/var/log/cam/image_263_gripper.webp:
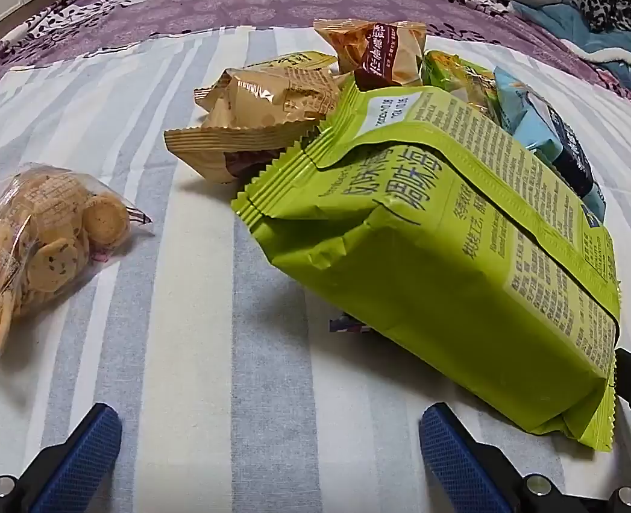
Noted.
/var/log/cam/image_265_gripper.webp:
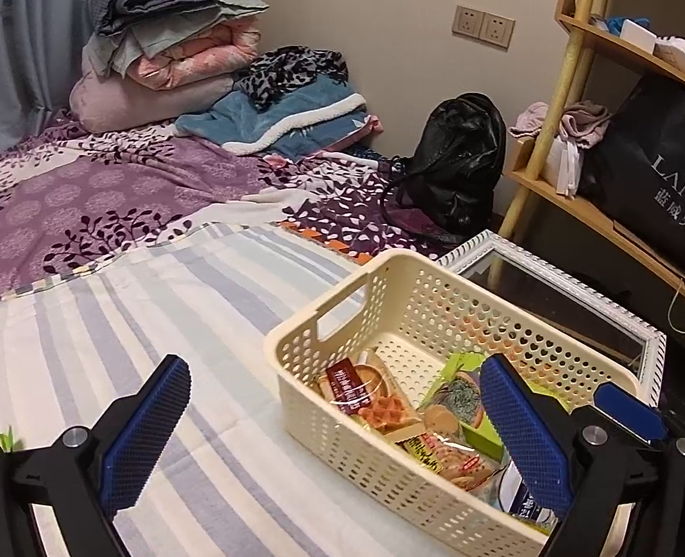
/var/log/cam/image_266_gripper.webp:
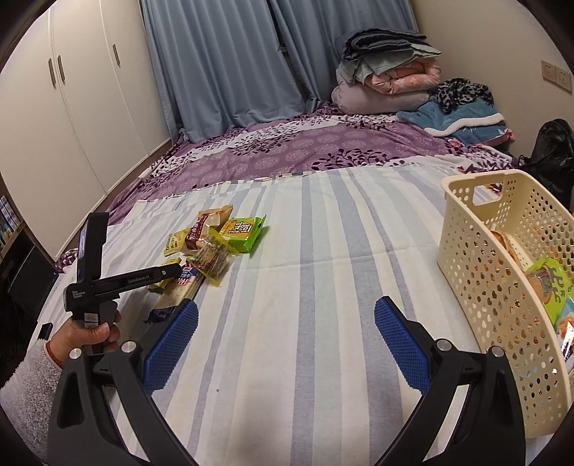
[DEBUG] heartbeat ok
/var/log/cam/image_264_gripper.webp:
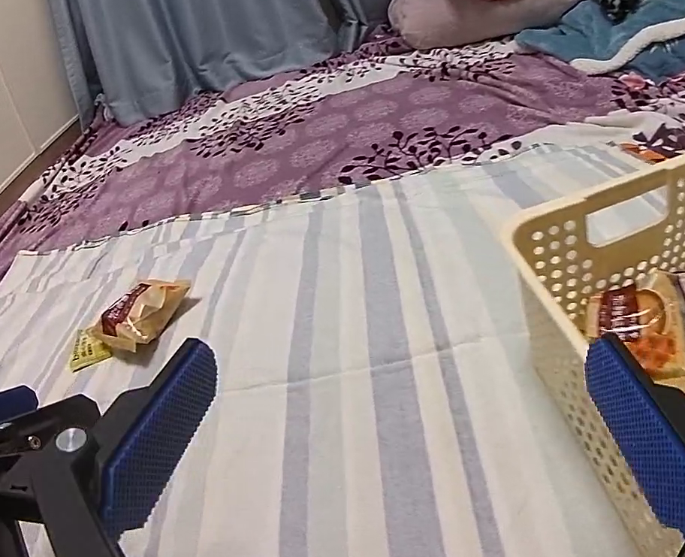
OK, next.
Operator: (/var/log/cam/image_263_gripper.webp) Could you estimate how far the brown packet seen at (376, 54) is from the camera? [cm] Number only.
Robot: 19.5
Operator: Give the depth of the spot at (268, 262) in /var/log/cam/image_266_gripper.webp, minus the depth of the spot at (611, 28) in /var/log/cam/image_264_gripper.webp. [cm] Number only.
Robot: -52.9
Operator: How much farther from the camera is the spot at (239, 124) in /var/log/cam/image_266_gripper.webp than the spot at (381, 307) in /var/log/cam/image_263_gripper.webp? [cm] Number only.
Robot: 123.2
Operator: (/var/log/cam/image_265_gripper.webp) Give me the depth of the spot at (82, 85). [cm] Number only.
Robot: 90.1
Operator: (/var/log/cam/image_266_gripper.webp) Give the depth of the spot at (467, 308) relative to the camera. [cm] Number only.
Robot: 16.0
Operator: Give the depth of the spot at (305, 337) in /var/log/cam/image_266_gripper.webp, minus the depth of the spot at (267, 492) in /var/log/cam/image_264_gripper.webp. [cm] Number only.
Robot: -7.0
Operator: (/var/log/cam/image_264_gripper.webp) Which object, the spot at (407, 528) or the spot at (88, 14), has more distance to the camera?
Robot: spot at (88, 14)
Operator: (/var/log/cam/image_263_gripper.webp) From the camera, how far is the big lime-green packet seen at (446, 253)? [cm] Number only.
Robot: 7.9
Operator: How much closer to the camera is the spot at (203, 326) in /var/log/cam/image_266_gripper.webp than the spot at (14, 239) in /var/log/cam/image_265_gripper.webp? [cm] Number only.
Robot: 29.3
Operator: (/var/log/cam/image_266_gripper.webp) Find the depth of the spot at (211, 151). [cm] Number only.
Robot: 107.6
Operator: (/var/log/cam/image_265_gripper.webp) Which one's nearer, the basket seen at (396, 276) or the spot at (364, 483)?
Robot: spot at (364, 483)
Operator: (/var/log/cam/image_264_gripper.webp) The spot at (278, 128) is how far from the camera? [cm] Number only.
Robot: 100.7
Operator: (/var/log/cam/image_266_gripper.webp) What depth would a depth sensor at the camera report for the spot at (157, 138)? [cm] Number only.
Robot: 117.9
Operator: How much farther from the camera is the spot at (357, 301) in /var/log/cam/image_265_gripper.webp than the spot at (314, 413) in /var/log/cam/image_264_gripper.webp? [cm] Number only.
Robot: 6.8
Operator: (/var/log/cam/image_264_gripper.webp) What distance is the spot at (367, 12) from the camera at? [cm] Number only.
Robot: 133.2
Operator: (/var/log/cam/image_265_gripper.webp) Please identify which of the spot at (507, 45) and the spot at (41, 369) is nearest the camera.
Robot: spot at (41, 369)
